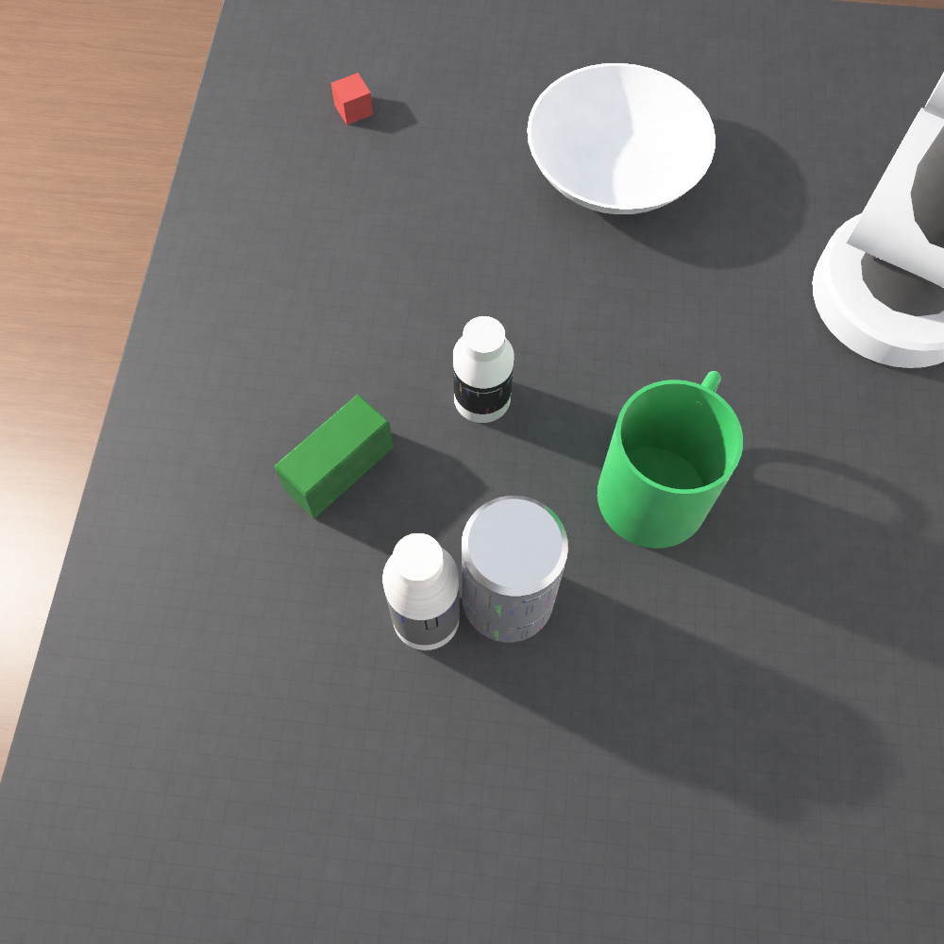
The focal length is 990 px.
Depth of the bowl at (620,138) from the viewer?
=> About 35.1 inches
dist the spot at (819,575) to the spot at (883,143)?
=> About 16.7 inches
Is it the case that the can at (512,567) lies farther from the camera than the bottle at (482,371)?
=> No
The spot at (586,126) is how far from the camera?
=> About 35.1 inches
Camera-wise, the spot at (942,14) or the spot at (868,457), which is closer?
=> The spot at (868,457)
Guess how far the spot at (349,80) is from the lens.
=> About 35.0 inches
How far away from the viewer does the spot at (883,143) sit?
=> About 35.3 inches
Tell me the distance from the camera to the spot at (819,575).
=> About 28.8 inches
